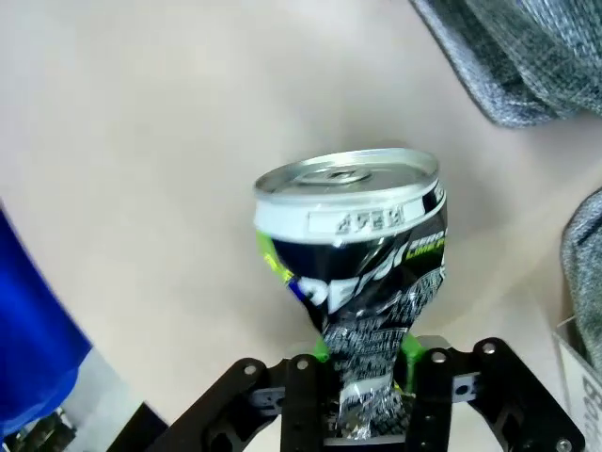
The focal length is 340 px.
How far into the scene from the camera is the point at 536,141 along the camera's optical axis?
0.124 metres

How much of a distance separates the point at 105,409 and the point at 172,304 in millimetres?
2186

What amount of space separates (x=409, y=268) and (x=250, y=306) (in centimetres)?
12.5

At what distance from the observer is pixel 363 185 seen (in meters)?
0.084

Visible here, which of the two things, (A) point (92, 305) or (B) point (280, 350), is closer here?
(B) point (280, 350)

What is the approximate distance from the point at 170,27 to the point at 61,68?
85mm

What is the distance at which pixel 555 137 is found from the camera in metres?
0.120

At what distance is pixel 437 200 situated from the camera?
8.5 centimetres

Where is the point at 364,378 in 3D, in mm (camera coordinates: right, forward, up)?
(19, 93, -43)

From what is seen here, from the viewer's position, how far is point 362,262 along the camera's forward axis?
0.080 metres

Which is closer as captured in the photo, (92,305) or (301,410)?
(301,410)

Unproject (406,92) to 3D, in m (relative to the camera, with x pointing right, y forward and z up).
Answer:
(0.045, 0.131, 0.058)

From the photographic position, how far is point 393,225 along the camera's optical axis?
7.9 cm

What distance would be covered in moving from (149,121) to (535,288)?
221 millimetres

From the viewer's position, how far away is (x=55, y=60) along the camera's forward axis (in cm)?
15.3

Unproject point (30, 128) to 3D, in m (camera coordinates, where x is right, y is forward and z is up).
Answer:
(-0.187, 0.175, 0.071)

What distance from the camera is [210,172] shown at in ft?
0.535

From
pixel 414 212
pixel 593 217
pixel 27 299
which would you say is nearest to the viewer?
pixel 414 212

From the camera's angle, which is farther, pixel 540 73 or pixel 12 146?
pixel 12 146

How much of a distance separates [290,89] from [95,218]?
147mm

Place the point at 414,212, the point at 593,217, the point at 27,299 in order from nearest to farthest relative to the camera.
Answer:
the point at 414,212 → the point at 593,217 → the point at 27,299

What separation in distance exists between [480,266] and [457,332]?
0.042 m

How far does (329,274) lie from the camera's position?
0.082 m
